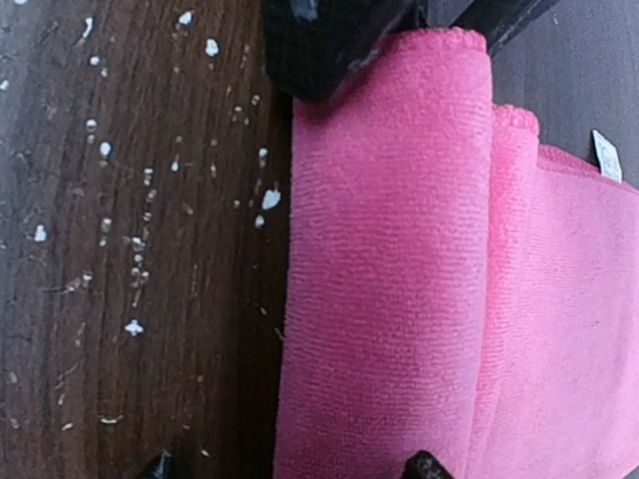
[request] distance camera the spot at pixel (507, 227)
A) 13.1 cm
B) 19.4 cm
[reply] A
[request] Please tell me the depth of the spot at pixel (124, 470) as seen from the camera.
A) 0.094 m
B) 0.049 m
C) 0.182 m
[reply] A
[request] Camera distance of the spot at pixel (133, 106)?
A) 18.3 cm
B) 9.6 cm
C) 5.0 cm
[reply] B
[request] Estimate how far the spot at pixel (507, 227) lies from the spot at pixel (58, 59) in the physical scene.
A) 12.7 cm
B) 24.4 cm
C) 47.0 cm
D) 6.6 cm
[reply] A
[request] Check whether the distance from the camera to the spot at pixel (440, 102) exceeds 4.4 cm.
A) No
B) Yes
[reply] B
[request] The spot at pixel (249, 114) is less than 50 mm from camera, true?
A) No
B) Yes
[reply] A
